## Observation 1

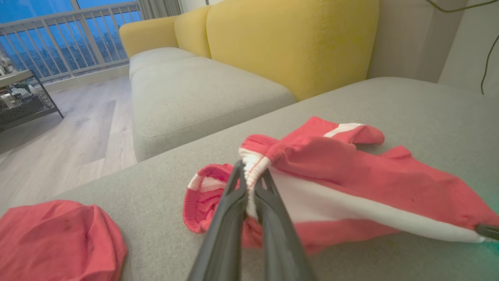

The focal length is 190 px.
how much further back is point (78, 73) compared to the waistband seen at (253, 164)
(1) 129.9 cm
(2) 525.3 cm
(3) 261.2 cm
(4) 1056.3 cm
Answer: (3)
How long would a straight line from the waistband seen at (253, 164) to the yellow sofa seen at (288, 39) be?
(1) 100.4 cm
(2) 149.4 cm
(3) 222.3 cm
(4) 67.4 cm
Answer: (4)
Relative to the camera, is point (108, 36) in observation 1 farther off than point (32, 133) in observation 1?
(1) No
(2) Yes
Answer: (2)
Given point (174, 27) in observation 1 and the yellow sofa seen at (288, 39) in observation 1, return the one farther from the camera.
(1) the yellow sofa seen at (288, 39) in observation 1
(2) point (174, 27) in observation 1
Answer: (2)
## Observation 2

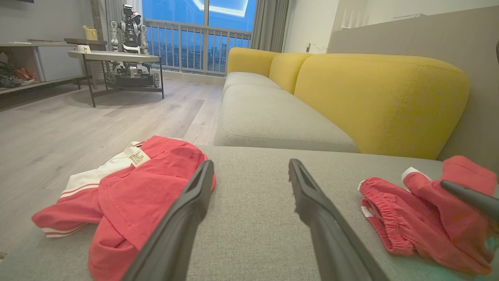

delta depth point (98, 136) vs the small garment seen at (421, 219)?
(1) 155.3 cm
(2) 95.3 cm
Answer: (2)
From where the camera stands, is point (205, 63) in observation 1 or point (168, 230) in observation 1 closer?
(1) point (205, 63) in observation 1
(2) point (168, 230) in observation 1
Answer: (2)
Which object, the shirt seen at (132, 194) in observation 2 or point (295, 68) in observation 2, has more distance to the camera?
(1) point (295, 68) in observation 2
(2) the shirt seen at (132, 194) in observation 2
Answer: (1)
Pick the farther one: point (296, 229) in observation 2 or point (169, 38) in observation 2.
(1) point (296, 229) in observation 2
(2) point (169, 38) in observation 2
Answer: (2)
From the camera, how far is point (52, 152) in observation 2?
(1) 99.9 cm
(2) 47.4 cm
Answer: (1)
